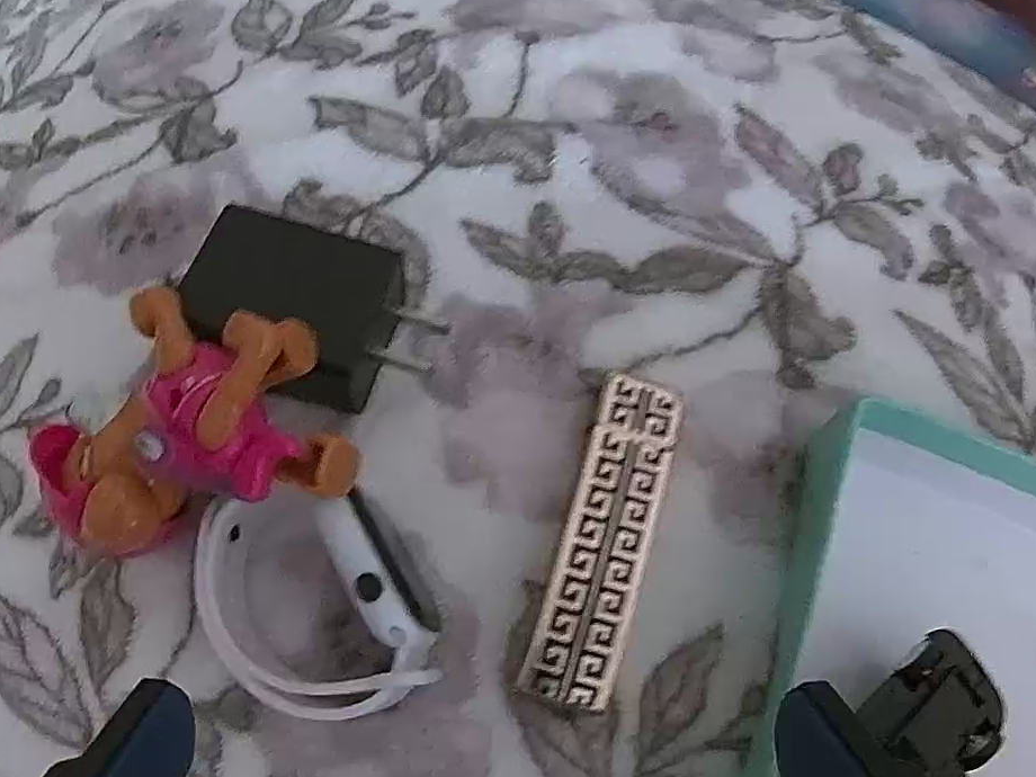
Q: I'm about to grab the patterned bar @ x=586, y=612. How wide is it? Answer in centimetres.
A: 2.0 cm.
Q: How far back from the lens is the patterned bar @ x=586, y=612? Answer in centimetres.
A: 14.8 cm.
